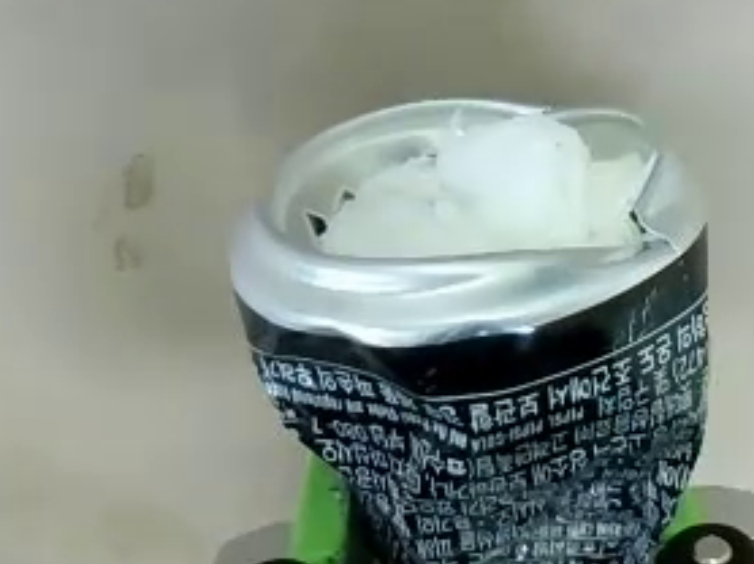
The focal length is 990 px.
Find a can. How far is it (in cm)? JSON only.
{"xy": [505, 408], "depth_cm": 10.7}
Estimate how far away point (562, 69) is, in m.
0.164
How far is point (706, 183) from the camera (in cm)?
17.5
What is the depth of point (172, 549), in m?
0.205
